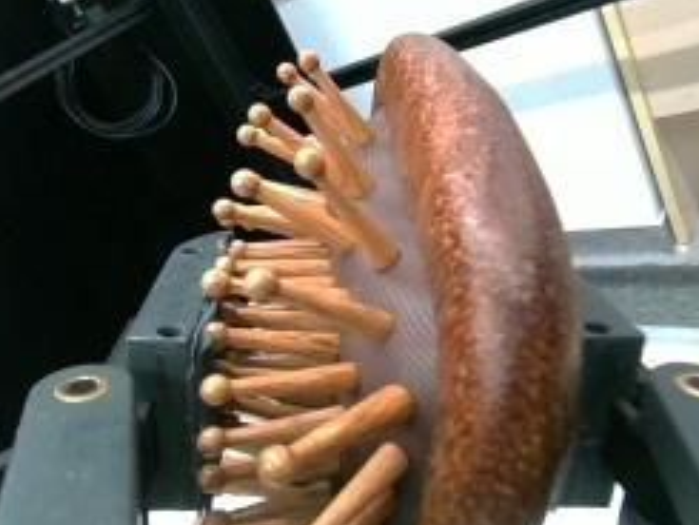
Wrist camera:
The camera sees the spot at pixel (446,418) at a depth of 6.3 centimetres.
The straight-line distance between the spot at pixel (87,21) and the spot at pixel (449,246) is 140.1 centimetres.
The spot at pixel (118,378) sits 7.5 centimetres from the camera.
